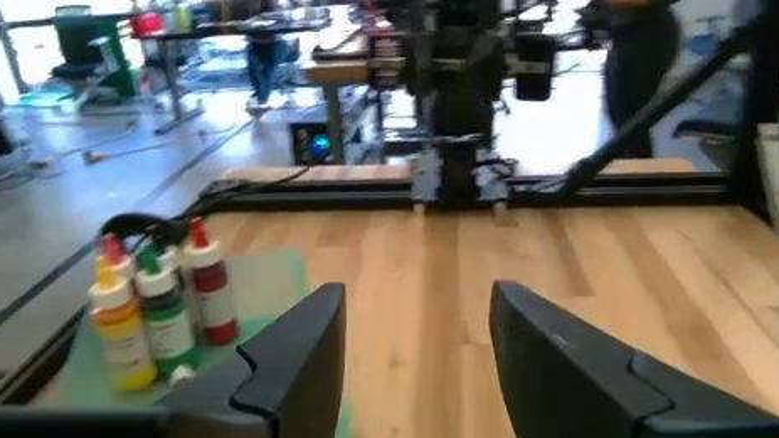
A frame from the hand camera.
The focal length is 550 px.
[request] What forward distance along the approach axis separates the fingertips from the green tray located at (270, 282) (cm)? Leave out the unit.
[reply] 36.2
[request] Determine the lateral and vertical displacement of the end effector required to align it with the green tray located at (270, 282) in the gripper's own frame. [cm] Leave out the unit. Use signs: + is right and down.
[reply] -10.7, 17.9
